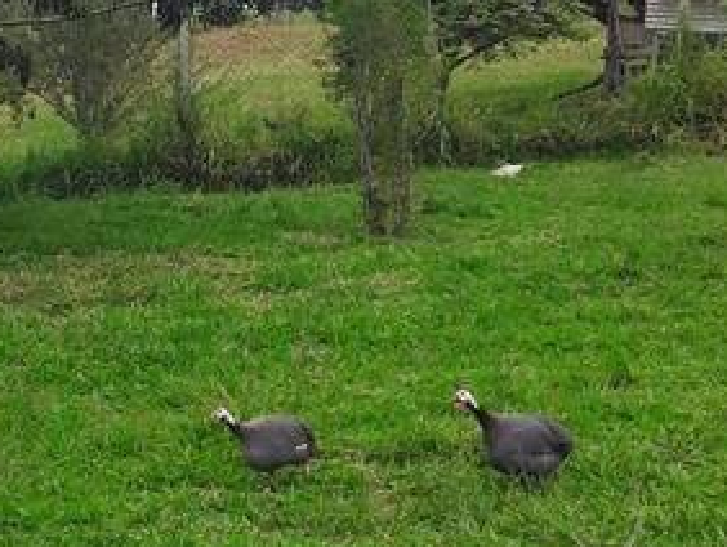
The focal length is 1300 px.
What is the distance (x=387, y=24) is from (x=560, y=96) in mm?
4795

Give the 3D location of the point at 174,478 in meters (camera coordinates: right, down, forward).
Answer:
(-0.66, 0.71, 4.49)

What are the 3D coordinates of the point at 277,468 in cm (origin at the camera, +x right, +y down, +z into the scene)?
(-30, 66, 443)

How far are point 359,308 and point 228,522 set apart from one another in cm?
262

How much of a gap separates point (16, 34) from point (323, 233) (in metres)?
3.91

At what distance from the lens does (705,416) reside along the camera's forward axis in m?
5.00

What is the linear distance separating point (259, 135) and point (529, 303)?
5.02 m

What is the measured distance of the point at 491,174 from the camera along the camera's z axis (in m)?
11.2

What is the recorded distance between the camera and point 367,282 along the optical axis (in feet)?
23.7

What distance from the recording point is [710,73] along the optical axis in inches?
463

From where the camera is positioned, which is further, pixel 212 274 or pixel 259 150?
pixel 259 150

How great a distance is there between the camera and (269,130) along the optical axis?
1124 cm

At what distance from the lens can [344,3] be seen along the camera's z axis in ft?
27.4

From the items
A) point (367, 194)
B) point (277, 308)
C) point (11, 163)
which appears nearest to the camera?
point (277, 308)

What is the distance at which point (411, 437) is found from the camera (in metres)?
4.79

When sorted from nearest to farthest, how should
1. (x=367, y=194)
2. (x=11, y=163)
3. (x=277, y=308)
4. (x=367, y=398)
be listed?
(x=367, y=398) → (x=277, y=308) → (x=367, y=194) → (x=11, y=163)

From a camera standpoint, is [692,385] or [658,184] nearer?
[692,385]

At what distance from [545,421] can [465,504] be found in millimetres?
392

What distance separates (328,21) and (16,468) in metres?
5.12

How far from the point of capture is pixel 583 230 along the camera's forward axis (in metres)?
8.41

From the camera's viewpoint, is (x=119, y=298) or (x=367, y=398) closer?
(x=367, y=398)

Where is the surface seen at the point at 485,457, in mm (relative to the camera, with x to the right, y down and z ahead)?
(406, 619, 4489)

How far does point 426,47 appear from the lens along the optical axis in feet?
28.9
